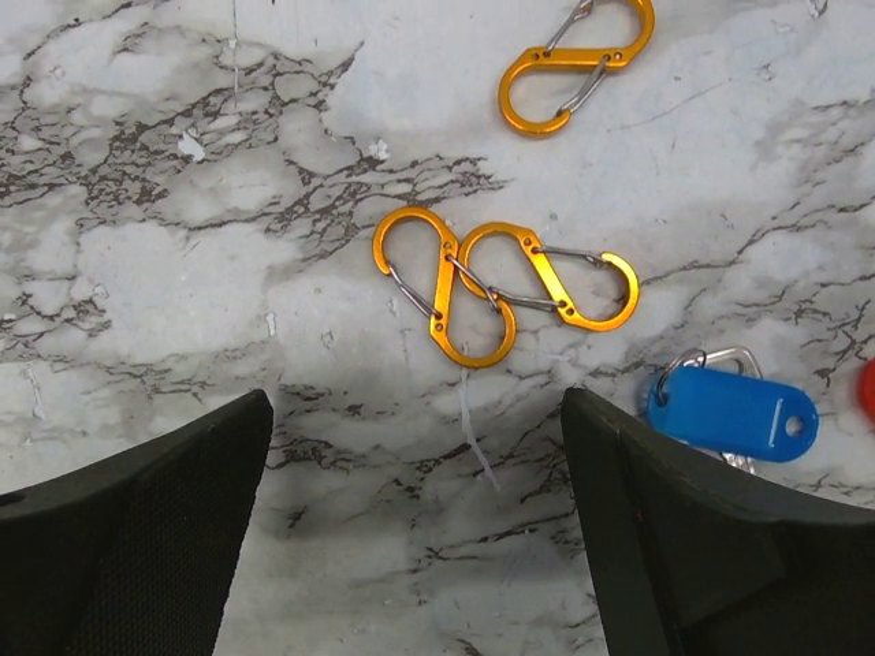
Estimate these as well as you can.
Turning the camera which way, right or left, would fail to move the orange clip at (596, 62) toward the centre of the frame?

Left.

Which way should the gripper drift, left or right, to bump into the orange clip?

Right.

